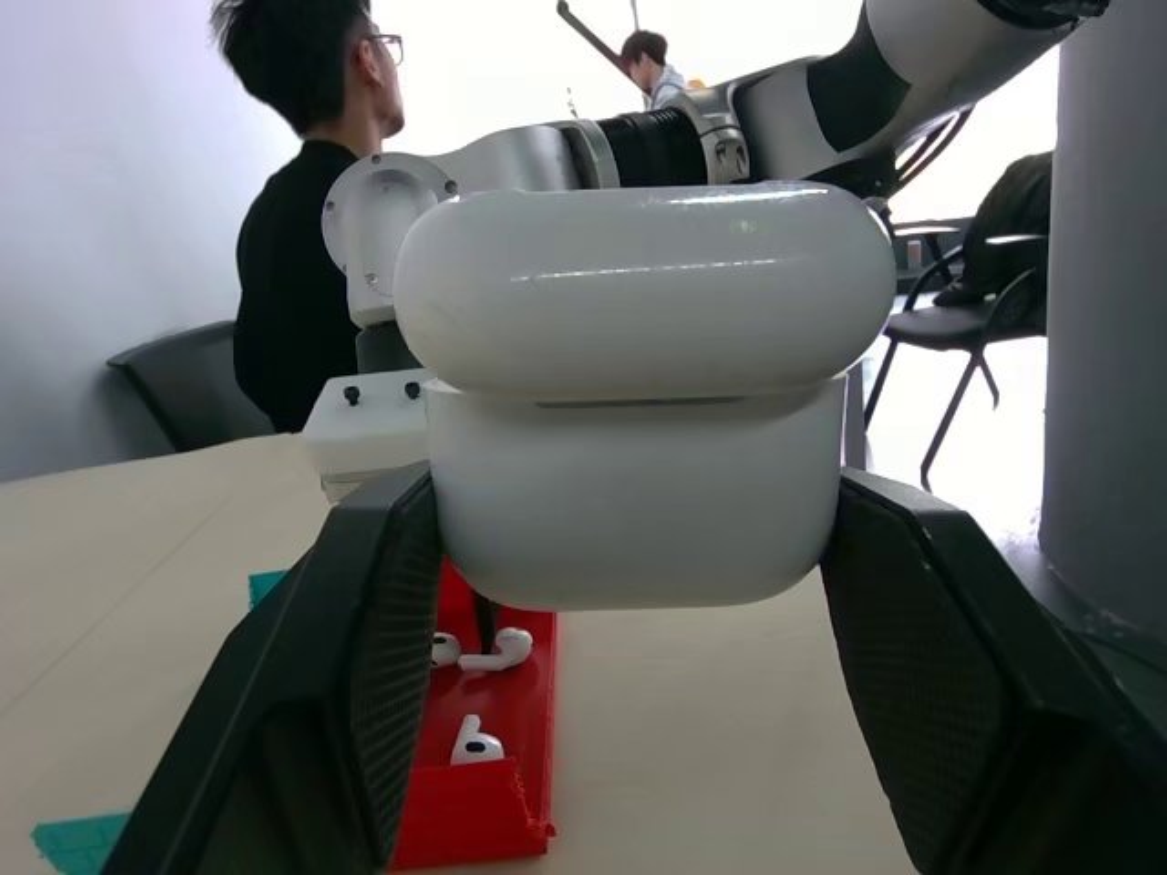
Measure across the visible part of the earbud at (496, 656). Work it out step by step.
Physical size ≈ 2.7 cm
Opposite edges: (476, 670), (530, 633)
Apparent size = √((530 − 476)² + (670 − 633)²) = 65 px
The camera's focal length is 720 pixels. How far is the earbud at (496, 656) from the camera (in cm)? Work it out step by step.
Distance = focal length × physical size ÷ apparent size = 720 × 2.7 ÷ 65 = 29.9 cm
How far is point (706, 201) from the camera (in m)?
0.076
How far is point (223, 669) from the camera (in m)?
0.062
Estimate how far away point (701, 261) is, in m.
0.074
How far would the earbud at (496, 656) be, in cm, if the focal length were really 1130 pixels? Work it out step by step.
Distance = focal length × physical size ÷ apparent size = 1130 × 2.7 ÷ 65 = 46.9 cm
